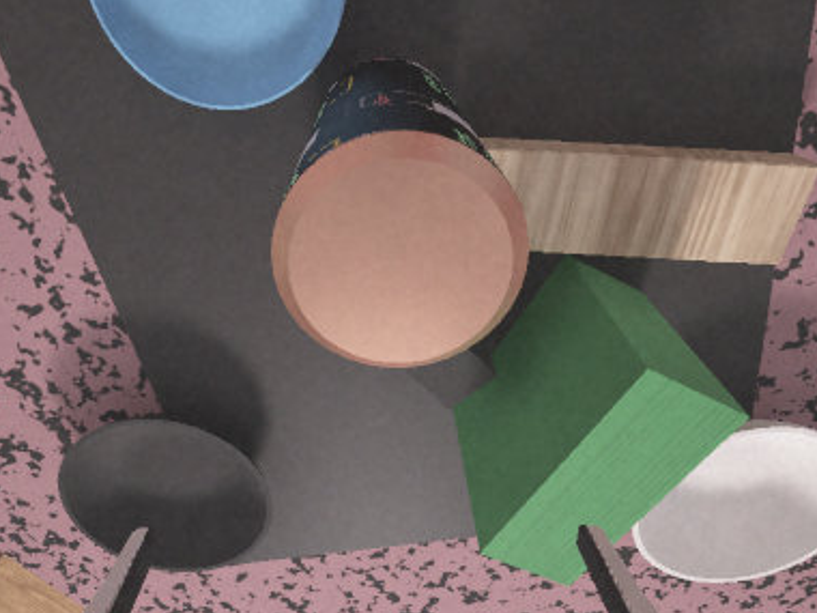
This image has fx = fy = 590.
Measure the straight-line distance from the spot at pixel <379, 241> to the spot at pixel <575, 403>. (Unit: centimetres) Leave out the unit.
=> 13
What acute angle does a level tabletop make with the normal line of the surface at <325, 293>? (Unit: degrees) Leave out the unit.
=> 90
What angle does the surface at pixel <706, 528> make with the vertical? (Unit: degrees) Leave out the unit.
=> 52
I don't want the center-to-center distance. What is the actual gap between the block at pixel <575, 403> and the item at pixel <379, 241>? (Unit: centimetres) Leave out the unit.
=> 7
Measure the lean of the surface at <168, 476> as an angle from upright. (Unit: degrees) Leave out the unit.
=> 90
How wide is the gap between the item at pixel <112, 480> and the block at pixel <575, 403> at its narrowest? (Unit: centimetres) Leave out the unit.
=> 10
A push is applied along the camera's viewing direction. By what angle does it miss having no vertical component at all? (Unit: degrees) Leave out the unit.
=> 61
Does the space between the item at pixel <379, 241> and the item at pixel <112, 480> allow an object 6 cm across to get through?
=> yes
